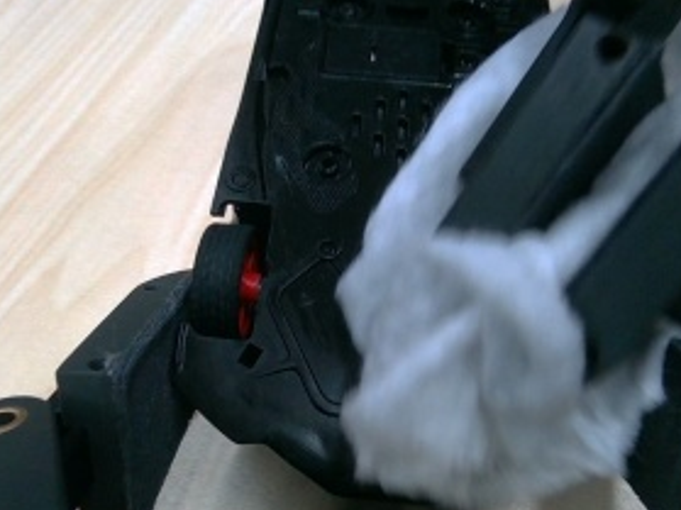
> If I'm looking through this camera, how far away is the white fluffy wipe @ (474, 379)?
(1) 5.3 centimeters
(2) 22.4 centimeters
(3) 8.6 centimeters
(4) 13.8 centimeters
1
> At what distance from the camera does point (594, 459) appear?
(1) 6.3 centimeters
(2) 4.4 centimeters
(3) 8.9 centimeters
1
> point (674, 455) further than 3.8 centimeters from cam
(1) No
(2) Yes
2
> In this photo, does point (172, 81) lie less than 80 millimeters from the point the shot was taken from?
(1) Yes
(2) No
2
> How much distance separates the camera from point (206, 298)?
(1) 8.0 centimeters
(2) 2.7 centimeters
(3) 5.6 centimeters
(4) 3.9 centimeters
1
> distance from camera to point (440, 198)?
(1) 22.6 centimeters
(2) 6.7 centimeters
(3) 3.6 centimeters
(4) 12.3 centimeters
2
